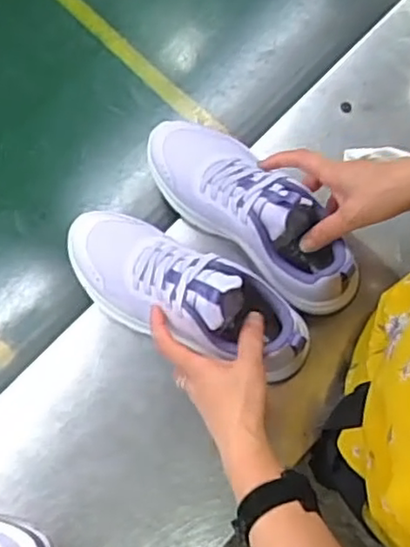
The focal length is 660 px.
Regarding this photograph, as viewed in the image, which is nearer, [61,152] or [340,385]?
[340,385]

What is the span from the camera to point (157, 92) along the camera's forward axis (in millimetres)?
827

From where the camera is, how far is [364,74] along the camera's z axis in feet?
2.570

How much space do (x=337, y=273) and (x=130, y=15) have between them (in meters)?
0.470

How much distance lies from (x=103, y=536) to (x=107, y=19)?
627 millimetres

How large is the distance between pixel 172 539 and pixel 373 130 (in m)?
0.501

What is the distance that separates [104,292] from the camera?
671 millimetres

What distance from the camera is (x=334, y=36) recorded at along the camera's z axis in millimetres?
845

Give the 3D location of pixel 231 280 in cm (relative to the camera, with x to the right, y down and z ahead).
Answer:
(2.4, 0.6, 59.6)

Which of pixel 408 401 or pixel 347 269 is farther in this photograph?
pixel 347 269

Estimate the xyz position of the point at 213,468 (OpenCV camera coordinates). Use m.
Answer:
(0.009, 0.198, 0.665)

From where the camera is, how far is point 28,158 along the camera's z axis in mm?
797

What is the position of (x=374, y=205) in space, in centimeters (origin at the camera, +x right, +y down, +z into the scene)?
(14.9, -5.9, 57.3)

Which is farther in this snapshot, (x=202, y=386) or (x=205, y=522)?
(x=205, y=522)

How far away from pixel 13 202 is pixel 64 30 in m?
0.240

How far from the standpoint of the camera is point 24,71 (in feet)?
2.712

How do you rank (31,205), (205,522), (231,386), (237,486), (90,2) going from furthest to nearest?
(90,2) → (31,205) → (205,522) → (231,386) → (237,486)

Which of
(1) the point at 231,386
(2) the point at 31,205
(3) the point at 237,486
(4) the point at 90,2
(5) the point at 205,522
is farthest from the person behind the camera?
(4) the point at 90,2

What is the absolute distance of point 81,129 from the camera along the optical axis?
0.810m

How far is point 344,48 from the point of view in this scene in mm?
838

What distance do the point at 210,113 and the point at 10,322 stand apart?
338 millimetres

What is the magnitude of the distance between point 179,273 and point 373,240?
23.4 cm

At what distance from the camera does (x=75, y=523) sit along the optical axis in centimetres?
65.9
